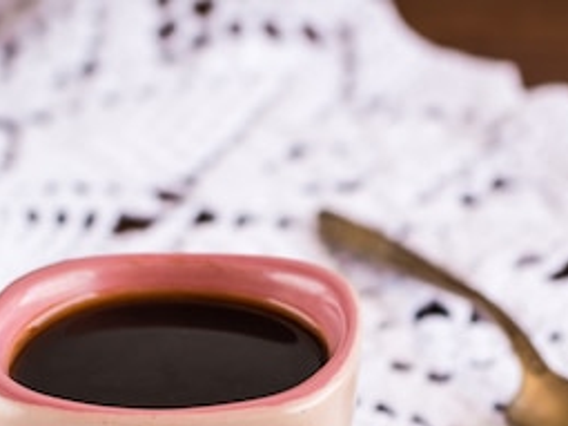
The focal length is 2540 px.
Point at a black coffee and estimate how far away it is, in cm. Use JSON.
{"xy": [170, 353], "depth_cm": 42.7}
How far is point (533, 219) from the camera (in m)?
0.588
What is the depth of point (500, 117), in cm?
63.3
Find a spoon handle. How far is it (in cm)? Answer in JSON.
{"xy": [426, 273], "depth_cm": 56.0}
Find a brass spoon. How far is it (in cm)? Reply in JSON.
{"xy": [542, 389], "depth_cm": 52.0}
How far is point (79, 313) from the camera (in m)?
0.435
